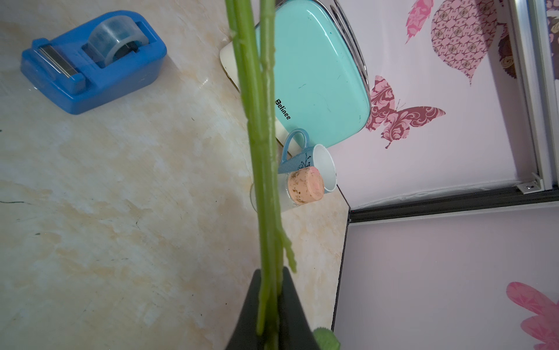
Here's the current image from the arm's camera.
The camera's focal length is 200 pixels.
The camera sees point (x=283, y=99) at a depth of 36 cm.
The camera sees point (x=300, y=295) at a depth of 37 cm.
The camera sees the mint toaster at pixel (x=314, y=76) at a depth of 32 cm.
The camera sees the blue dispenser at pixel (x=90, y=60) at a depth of 19 cm.
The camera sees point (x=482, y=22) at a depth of 36 cm.
